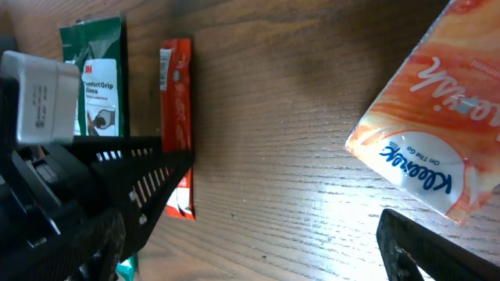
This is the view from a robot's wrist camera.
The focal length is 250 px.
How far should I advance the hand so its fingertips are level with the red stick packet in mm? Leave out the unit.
139
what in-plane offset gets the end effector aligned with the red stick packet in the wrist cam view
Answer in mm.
left: 57 / up: 54
